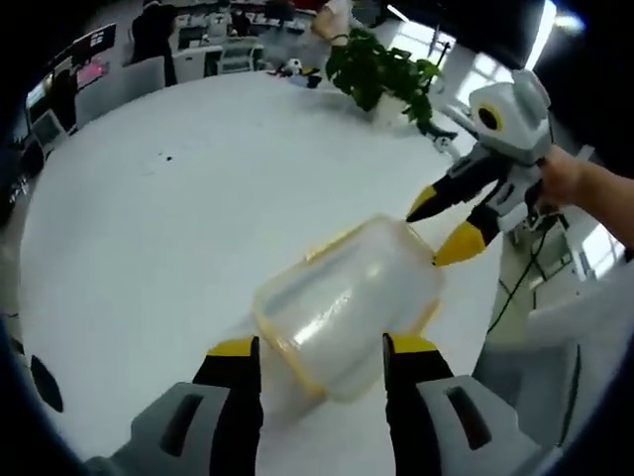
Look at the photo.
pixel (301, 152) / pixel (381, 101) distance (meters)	0.319
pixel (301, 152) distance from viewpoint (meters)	0.373
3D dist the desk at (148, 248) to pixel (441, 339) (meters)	0.395
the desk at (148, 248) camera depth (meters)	0.193
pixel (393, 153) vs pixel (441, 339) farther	pixel (393, 153)
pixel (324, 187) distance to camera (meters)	0.328
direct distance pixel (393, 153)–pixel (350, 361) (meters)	0.473
